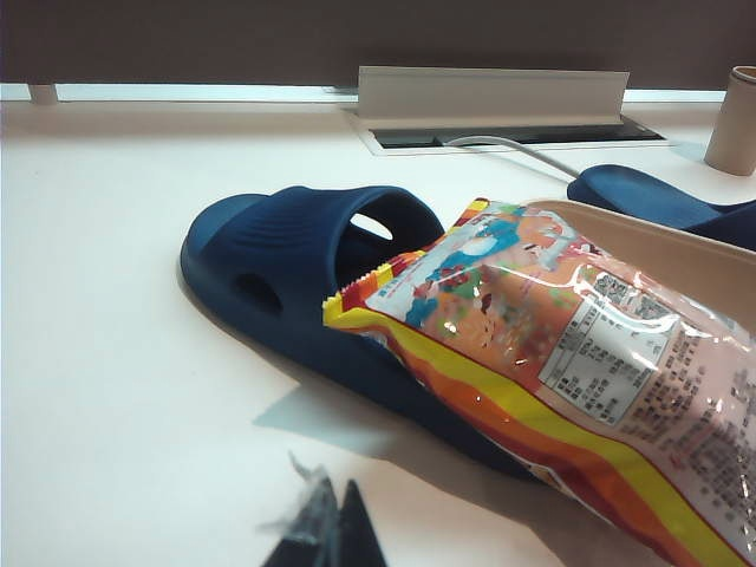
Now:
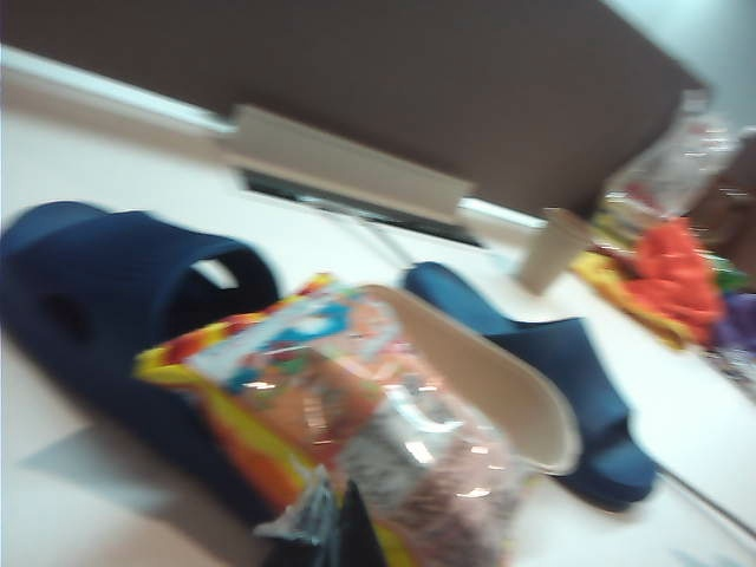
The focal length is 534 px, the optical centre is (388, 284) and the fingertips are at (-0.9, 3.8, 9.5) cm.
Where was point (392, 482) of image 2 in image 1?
[614, 391]
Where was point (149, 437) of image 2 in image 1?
[356, 385]
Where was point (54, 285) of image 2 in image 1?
[239, 266]
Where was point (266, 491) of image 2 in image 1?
[474, 418]
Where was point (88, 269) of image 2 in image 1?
[262, 244]
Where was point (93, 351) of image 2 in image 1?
[286, 314]
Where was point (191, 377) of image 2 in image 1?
[374, 317]
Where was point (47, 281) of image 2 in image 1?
[232, 264]
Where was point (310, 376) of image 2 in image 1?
[490, 294]
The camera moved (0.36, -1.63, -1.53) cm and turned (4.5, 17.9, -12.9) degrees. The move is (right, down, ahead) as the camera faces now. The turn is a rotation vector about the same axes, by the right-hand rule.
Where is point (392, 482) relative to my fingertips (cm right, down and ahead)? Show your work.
In image 1: (614, 391)
Lens distortion: small
Corrected for the turn = (614, 391) rotated by (-4.5, -17.9, 12.9) degrees = (407, 454)
Shift in y = 454 - 482 = -28 px
Pixels from centre = 454 - 284 = 170 px
Depth = (focal length · move down - pixels from centre · move ahead) / shift = (534 · (-1.63) - 170 · (-1.53)) / (-28) = (-870.42 - (-260.1)) / (-28) = -610.32 / (-28) = 21.8 cm
Right of the camera = (x - centre x) · depth / focal length = (392 - 388) · 21.8 / 534 = 0.2 cm
Down from the camera = (y - centre y) · depth / focal length = (482 - 284) · 21.8 / 534 = 8.1 cm
From the fingertips = (right, down, depth) - fingertips = (0.2, 8.1, 21.8) - (-0.9, 3.8, 9.5) = (1.1, 4.3, 12.3) cm
Would closing now pinch that exact spot? no
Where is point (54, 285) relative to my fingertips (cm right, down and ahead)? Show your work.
In image 1: (239, 266)
Lens distortion: small
Corrected for the turn = (239, 266) rotated by (-4.5, -17.9, 12.9) degrees = (41, 250)
Shift in y = 250 - 285 = -35 px
Pixels from centre = 250 - 284 = -34 px
Depth = (focal length · move down - pixels from centre · move ahead) / shift = (534 · (-1.63) - (-34) · (-1.53)) / (-35) = (-870.42 - 52.02) / (-35) = -922.44 / (-35) = 26.4 cm
Right of the camera ≈ -16.4 cm
Down from the camera ≈ 0.0 cm
From the fingertips = (right, down, depth) - fingertips = (-16.4, 0.0, 26.4) - (-0.9, 3.8, 9.5) = (-15.5, -3.8, 16.9) cm
Would closing now pinch that exact spot? no
